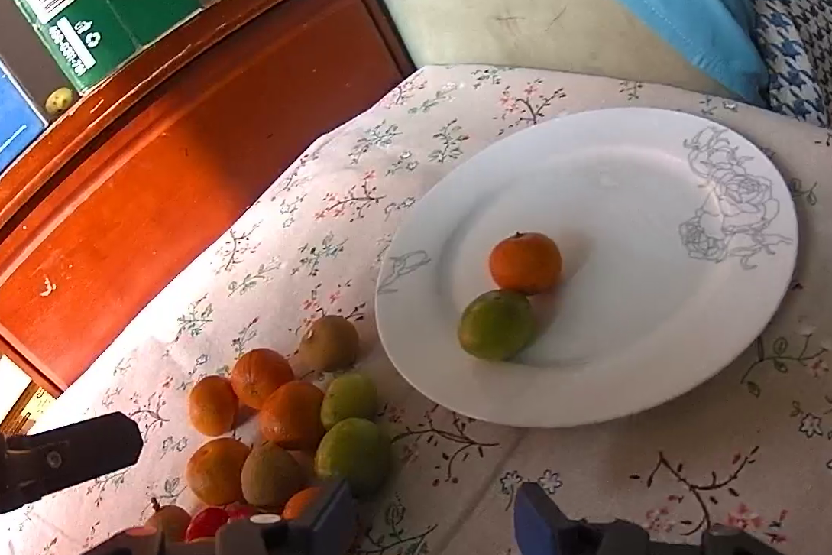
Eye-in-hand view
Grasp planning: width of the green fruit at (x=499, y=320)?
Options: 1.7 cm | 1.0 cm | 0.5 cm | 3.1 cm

3.1 cm

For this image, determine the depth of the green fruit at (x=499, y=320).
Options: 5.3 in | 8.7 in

8.7 in

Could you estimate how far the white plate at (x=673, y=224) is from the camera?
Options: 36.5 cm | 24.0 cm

24.0 cm

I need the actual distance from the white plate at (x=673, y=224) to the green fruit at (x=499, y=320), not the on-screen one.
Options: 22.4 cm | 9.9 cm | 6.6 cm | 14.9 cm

9.9 cm

